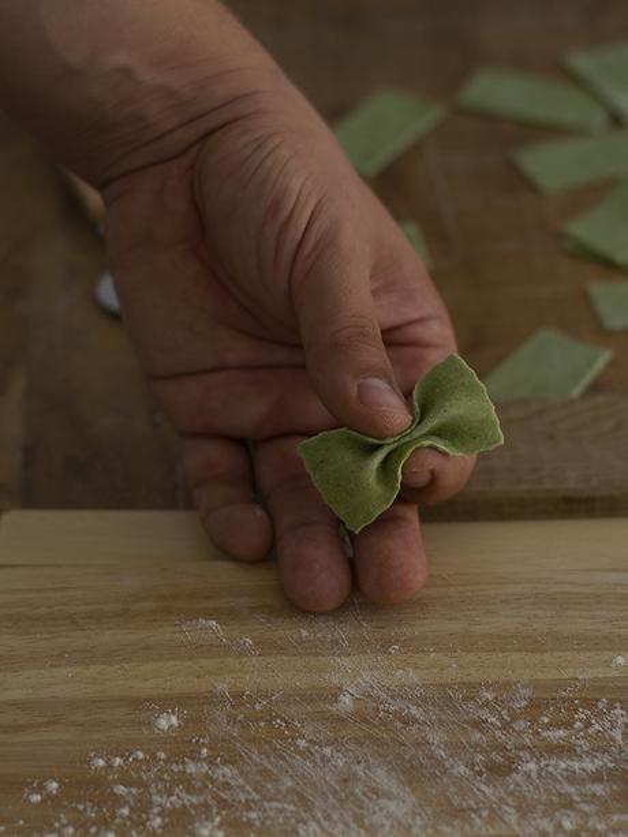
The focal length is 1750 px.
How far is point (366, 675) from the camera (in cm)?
45.1
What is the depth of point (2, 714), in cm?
44.2
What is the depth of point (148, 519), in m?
0.51
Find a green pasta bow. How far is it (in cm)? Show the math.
Position in the image: (381, 459)
Endpoints: (321, 494), (485, 391)
Size in pixels = sqrt((485 - 321)**2 + (494 - 391)**2) = 194 px
Actual size ~ 5.0 cm
Distance = focal length * actual size / size in pixels = 1750 * 5.0 / 194 = 45.1 cm
